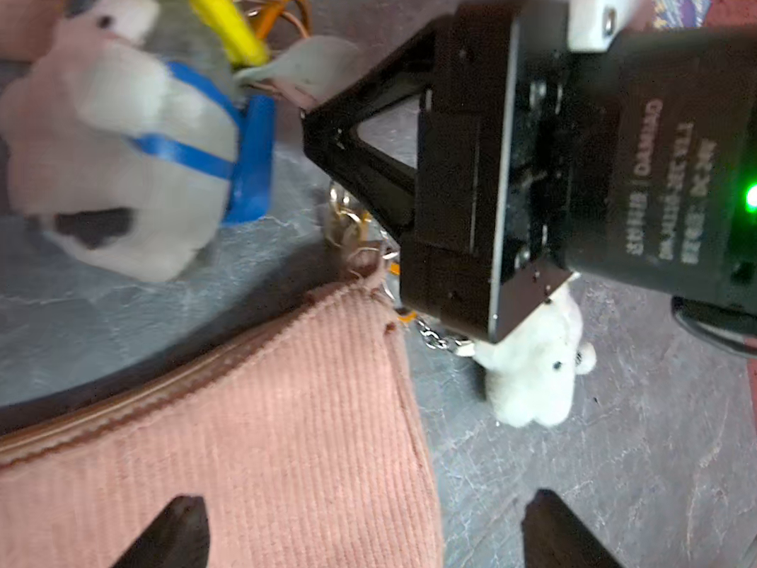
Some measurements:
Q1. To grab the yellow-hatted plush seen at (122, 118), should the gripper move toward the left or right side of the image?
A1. left

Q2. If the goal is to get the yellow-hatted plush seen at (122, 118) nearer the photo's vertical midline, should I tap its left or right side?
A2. left

